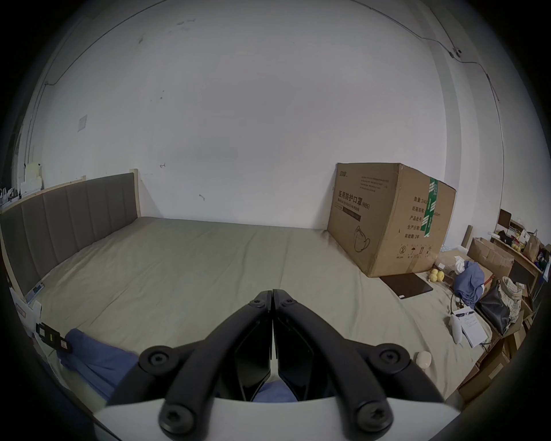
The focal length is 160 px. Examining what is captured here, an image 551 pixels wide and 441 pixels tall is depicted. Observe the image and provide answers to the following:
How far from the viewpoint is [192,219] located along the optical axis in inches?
43.65

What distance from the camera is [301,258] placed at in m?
0.739

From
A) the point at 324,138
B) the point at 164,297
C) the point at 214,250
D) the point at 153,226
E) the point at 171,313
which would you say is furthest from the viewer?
the point at 324,138

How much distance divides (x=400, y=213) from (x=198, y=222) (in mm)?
1153

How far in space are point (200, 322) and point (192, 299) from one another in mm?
93

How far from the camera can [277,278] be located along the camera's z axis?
57.9 centimetres

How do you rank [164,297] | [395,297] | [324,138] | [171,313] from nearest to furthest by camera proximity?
[171,313], [164,297], [395,297], [324,138]

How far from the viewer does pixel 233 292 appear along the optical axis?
1.583 feet

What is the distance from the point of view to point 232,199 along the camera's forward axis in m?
1.086

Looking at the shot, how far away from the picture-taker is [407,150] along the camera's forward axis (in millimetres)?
1020

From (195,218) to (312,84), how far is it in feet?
4.188

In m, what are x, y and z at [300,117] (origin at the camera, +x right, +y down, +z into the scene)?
(0.168, -0.689, 0.938)

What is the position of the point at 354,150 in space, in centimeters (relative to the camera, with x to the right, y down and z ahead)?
(57.0, -51.0, 102.2)

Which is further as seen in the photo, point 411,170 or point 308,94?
point 308,94

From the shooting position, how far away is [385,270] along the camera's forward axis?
2.029ft

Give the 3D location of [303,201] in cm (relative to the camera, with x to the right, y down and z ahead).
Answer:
(19.4, -13.5, 112.4)

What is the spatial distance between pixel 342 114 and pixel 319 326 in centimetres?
126.6

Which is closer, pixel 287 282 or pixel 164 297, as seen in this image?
pixel 164 297

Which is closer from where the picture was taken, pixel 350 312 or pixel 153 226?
pixel 350 312

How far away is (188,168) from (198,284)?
0.840m

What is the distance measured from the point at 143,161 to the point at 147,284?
3.359 ft

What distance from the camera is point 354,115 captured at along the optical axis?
936 mm

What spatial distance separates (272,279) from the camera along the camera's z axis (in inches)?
22.56
